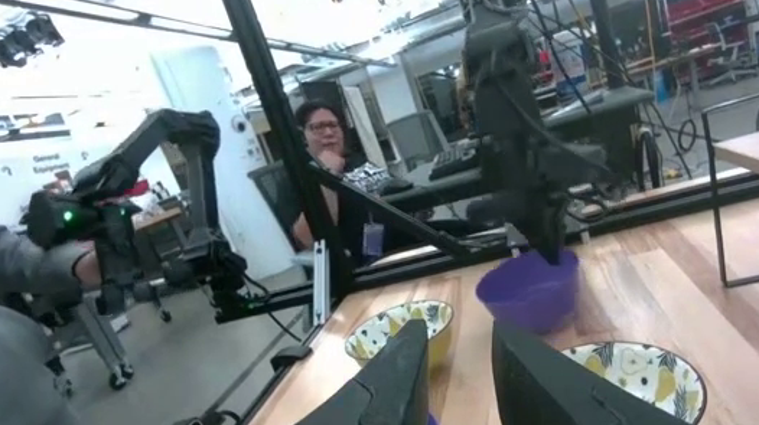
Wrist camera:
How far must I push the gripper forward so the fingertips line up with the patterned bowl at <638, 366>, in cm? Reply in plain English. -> Moving straight along its axis, the tool tip reaches the level of the patterned bowl at <638, 366> after 19 cm.
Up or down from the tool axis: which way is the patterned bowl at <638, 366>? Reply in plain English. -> In the tool frame, the vertical direction toward the patterned bowl at <638, 366> is down.
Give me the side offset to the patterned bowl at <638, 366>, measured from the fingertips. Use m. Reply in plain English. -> The left/right displacement of the patterned bowl at <638, 366> relative to the tool tip is 0.15 m right.
